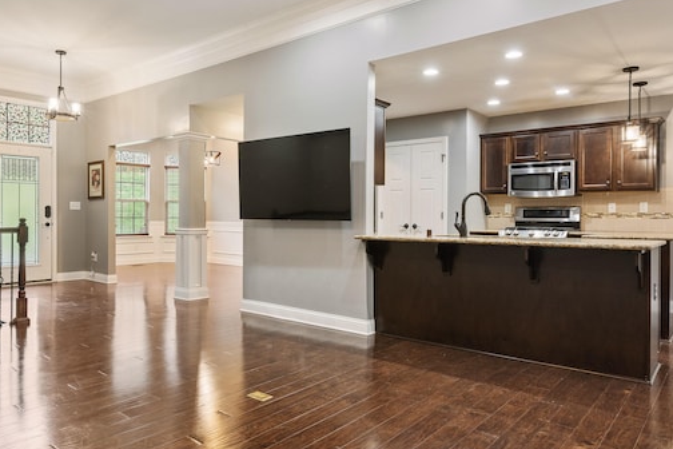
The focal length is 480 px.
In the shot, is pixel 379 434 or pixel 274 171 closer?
pixel 379 434

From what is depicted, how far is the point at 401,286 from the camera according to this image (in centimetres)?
448

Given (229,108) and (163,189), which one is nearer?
(229,108)

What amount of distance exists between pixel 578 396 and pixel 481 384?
574 millimetres

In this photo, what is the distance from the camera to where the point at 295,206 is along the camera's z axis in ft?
16.1

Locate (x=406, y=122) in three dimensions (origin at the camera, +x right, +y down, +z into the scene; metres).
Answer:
(1.05, -1.55, 7.26)

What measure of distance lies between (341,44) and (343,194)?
1.46m

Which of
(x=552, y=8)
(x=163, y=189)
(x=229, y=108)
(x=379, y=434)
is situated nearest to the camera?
(x=379, y=434)

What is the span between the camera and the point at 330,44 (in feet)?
15.4

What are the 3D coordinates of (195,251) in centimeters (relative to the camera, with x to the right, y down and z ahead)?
(-185, 36, 618)

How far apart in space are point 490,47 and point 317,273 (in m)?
2.61

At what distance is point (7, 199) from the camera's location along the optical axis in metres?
6.99

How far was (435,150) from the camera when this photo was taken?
22.9ft

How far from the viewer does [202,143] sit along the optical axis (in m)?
6.19

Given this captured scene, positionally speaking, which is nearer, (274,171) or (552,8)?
(552,8)

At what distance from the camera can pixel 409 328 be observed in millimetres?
4442

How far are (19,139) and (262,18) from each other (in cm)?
474

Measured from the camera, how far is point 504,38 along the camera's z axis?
386 centimetres

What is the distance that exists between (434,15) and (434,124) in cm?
304

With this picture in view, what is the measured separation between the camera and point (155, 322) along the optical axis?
4856mm

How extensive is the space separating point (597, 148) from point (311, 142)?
3885 mm

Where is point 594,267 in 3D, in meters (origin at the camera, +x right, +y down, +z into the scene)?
(1.86, 0.31, 3.61)

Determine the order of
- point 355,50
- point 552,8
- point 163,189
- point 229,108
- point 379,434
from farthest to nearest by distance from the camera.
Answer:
point 163,189
point 229,108
point 355,50
point 552,8
point 379,434
